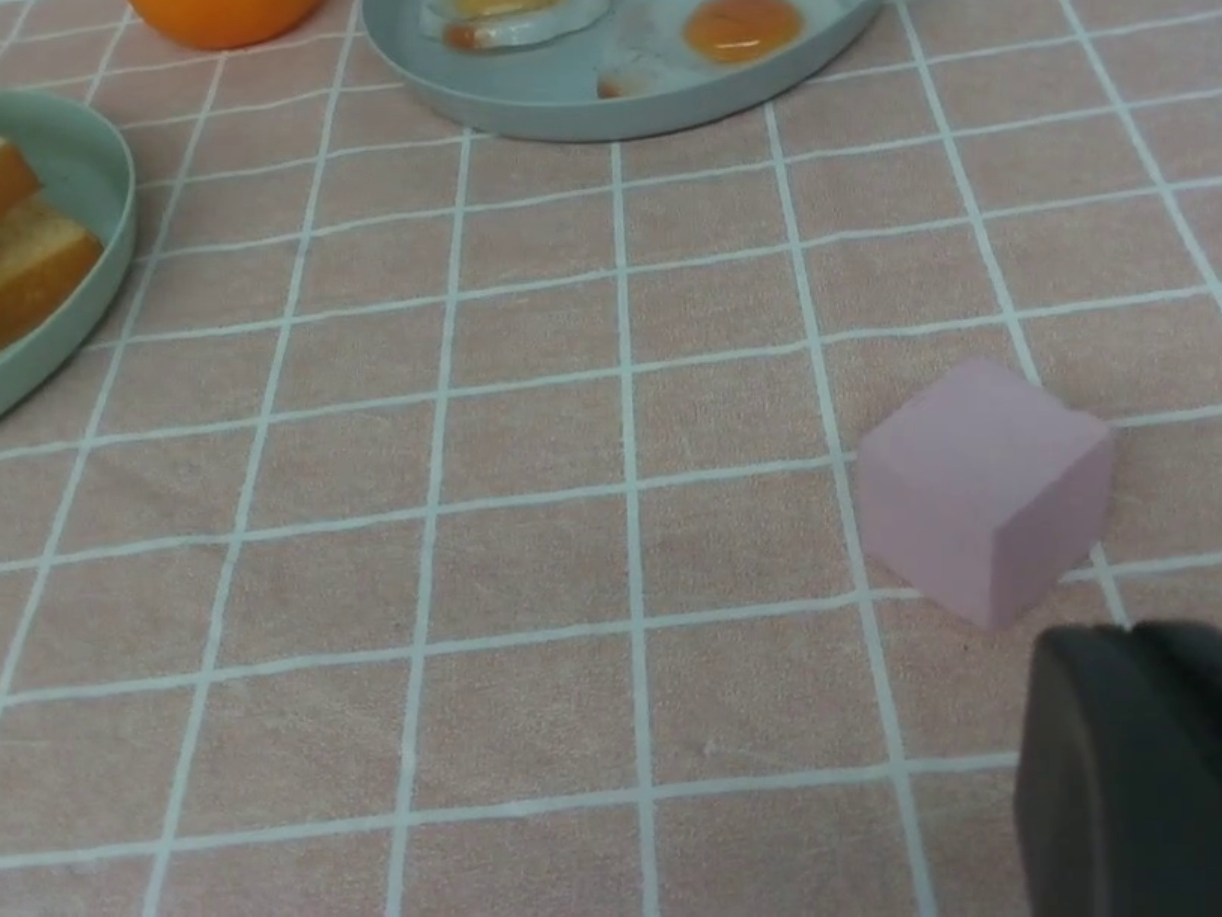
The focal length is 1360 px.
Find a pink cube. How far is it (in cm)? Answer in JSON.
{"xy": [984, 479], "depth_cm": 25.6}
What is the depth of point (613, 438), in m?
0.33
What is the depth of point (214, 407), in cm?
36.6
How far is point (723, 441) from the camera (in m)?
0.32
